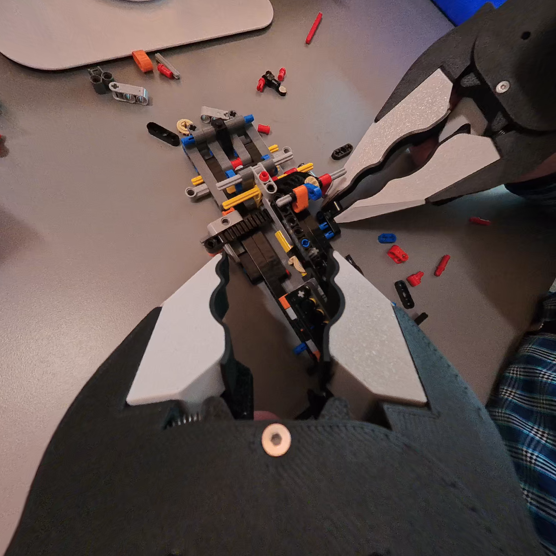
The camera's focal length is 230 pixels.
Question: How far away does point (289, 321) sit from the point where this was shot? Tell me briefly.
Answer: From the viewpoint of this photo, point (289, 321) is 0.149m away.

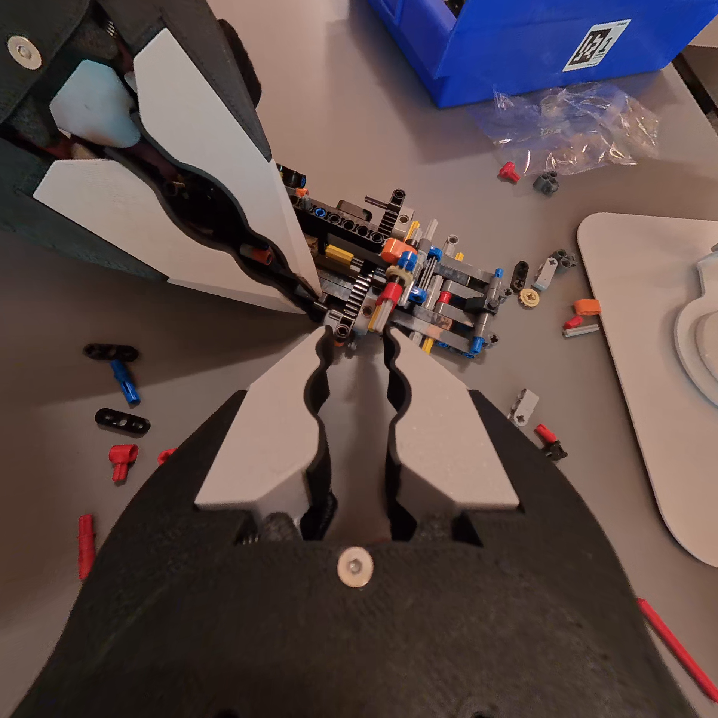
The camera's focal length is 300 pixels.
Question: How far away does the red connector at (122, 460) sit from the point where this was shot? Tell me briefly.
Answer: From the viewpoint of this photo, the red connector at (122, 460) is 0.134m away.

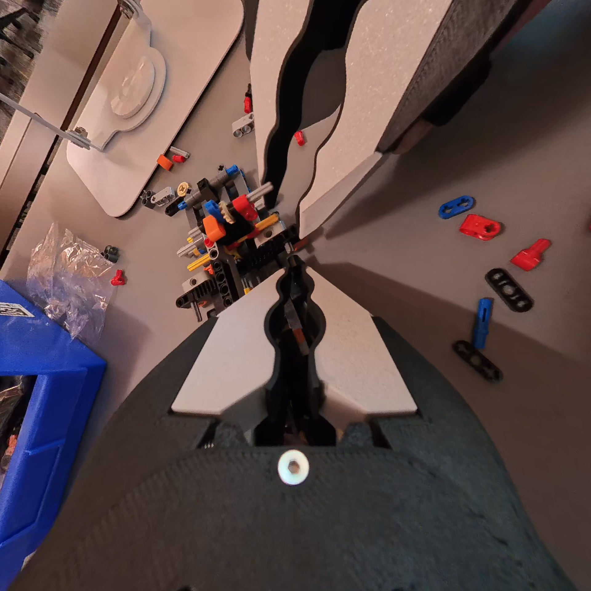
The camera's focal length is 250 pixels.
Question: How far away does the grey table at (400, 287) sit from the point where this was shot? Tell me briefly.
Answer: From the viewpoint of this photo, the grey table at (400, 287) is 0.140m away.

